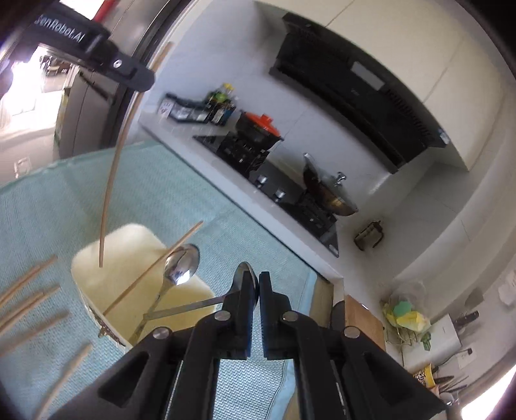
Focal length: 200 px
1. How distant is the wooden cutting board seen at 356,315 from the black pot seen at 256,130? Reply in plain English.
Measured point to point, the black pot seen at 256,130 and the wooden cutting board seen at 356,315 are 774 mm apart.
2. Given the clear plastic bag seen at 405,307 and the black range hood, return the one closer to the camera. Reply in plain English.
Of the clear plastic bag seen at 405,307 and the black range hood, the camera is closer to the clear plastic bag.
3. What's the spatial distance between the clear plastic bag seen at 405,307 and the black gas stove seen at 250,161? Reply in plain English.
Measured point to point, the clear plastic bag seen at 405,307 and the black gas stove seen at 250,161 are 879 mm apart.
